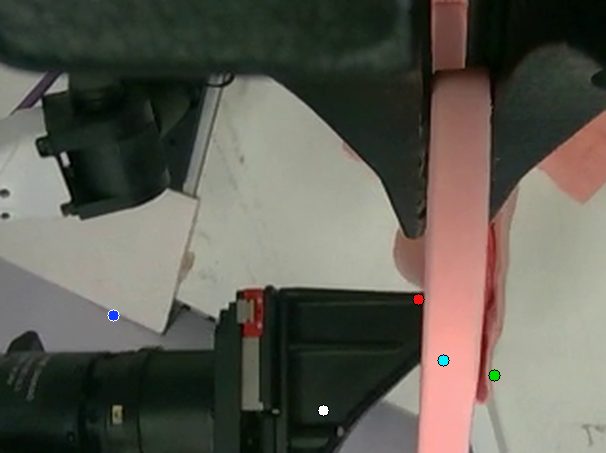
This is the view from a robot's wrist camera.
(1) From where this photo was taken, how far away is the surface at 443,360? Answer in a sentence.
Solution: As far as I can tell, the surface at 443,360 is 8.0 cm from the camera.
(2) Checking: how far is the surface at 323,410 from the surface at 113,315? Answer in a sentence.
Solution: As the crow flies, the surface at 323,410 to the surface at 113,315 is 56.5 cm.
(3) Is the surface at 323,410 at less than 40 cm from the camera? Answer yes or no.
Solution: yes
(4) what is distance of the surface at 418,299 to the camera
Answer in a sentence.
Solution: The distance from the camera to the surface at 418,299 is 31.4 cm.
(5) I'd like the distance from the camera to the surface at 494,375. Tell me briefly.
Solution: The camera depth at the surface at 494,375 is 70.2 cm.
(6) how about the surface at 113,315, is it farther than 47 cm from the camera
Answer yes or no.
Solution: yes
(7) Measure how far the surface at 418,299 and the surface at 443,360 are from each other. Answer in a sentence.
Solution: Between the surface at 418,299 and the surface at 443,360, the distance is 23.7 cm.
